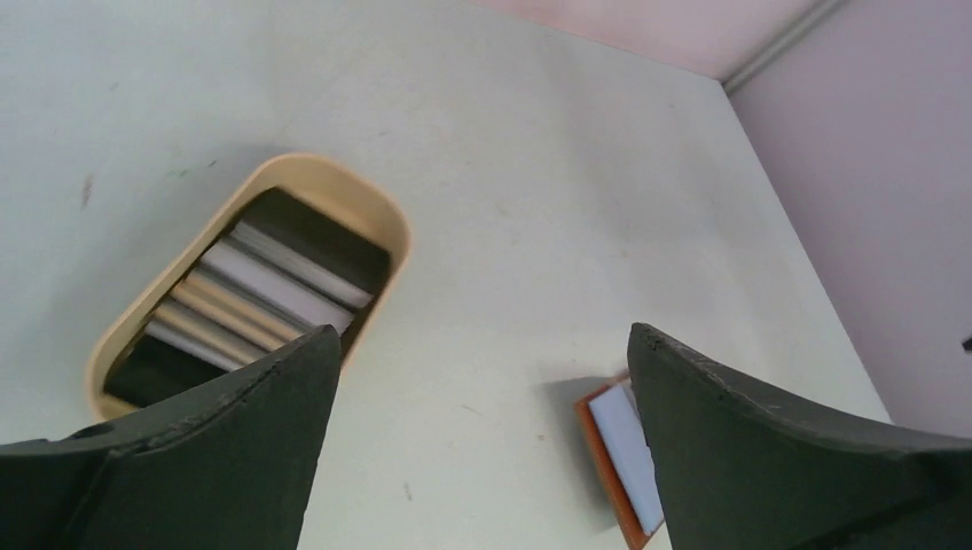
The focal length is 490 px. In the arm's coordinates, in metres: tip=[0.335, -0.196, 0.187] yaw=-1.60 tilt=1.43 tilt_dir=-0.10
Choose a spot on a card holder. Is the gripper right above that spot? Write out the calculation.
Card holder: pixel (288, 268)
Going straight down, the gripper lands at: (339, 443)
Offset right in the image ≈ -0.051 m
Offset up in the image ≈ 0.086 m
Image right, in the arm's axes = (cos(yaw), sin(yaw)) = (cos(-1.60), sin(-1.60)) = (-0.029, -1.000)
Image up, in the arm's axes = (-sin(yaw), cos(yaw)) = (1.000, -0.029)
Move = offset right * image right + offset up * image up = -0.051 * (-0.029, -1.000) + 0.086 * (1.000, -0.029) = (0.087, 0.049) m
New position = tip + move = (0.335, -0.196) + (0.087, 0.049) = (0.422, -0.147) m
Length of the move = sqrt(0.087^2 + 0.049^2) = 0.100 m
Lined up (within 0.02 m)? 0.100 >= 0.02, so no
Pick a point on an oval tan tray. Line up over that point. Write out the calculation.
Oval tan tray: pixel (305, 174)
Going straight down, the gripper lands at: (339, 443)
Offset right in the image ≈ -0.054 m
Offset up in the image ≈ 0.154 m
Image right, in the arm's axes = (cos(yaw), sin(yaw)) = (cos(-1.60), sin(-1.60)) = (-0.029, -1.000)
Image up, in the arm's axes = (-sin(yaw), cos(yaw)) = (1.000, -0.029)
Move = offset right * image right + offset up * image up = -0.054 * (-0.029, -1.000) + 0.154 * (1.000, -0.029) = (0.156, 0.050) m
New position = tip + move = (0.335, -0.196) + (0.156, 0.050) = (0.491, -0.146) m
Length of the move = sqrt(0.156^2 + 0.050^2) = 0.164 m
Lined up before moving (within 0.02 m)? 0.164 >= 0.02, so no
